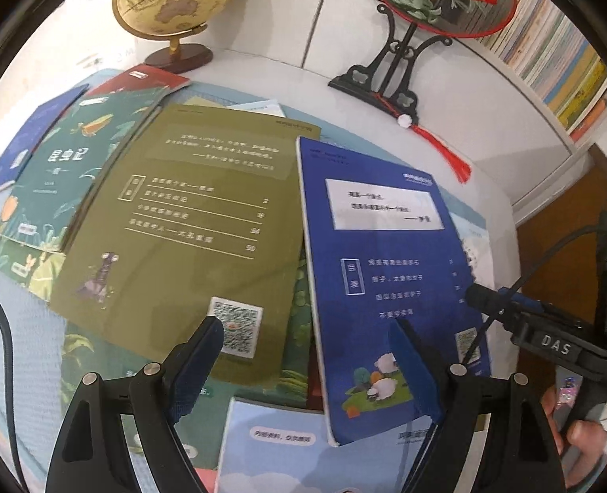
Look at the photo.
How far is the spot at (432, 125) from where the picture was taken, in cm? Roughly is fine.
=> 32
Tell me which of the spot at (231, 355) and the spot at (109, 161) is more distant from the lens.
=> spot at (109, 161)
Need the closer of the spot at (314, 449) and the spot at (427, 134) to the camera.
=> spot at (314, 449)
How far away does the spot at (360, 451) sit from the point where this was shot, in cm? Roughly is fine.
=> 11
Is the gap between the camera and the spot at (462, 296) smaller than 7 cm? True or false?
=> False.
